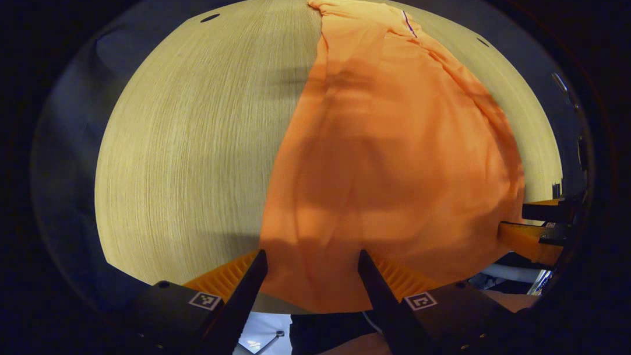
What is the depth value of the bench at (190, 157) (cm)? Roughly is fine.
The bench at (190, 157) sits about 15 centimeters away.
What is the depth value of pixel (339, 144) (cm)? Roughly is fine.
Pixel (339, 144) sits about 15 centimeters away.
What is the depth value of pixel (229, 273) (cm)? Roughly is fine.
Pixel (229, 273) sits about 10 centimeters away.
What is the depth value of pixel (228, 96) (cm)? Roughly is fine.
Pixel (228, 96) sits about 17 centimeters away.
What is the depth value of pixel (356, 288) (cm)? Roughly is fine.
Pixel (356, 288) sits about 13 centimeters away.
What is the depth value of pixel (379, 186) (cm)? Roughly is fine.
Pixel (379, 186) sits about 15 centimeters away.
